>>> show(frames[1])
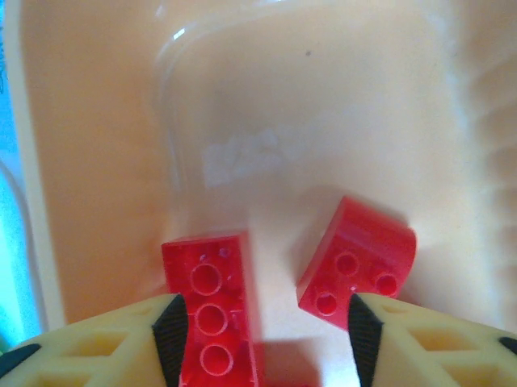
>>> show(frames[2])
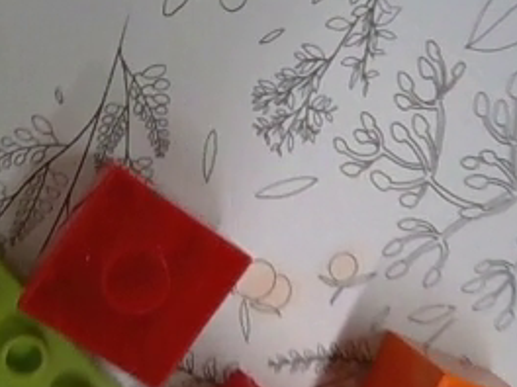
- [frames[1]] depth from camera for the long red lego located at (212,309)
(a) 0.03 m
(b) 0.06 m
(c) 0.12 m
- c
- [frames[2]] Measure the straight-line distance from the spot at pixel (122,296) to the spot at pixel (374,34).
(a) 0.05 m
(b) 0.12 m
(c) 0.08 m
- c
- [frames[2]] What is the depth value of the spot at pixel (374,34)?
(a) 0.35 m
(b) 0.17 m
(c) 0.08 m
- b
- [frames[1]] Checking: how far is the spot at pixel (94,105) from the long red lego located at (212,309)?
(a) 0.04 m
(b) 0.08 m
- b
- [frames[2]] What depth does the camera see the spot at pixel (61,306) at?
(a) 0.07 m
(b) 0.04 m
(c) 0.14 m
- c
